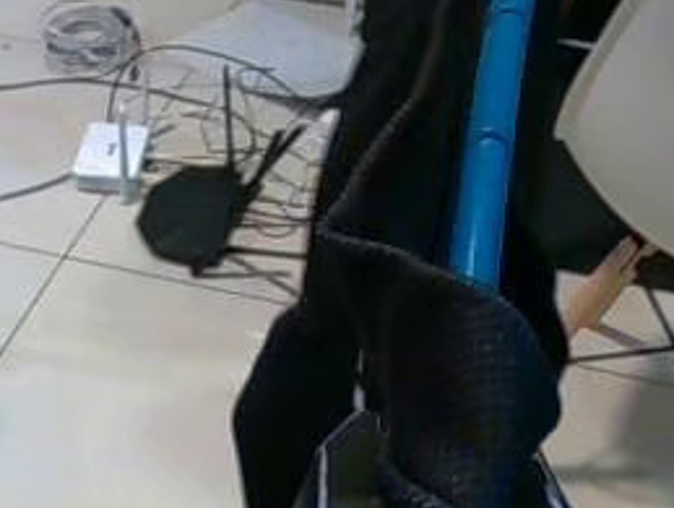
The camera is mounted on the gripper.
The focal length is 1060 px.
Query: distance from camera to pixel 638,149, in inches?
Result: About 36 in.
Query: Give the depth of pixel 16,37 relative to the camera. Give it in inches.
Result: Estimated at 75 in.
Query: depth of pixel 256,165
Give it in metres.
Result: 1.66 m.
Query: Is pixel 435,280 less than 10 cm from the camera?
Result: yes
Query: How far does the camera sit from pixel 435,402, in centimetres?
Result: I'd estimate 8 cm.
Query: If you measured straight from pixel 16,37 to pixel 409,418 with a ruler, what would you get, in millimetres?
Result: Just about 1950 mm.
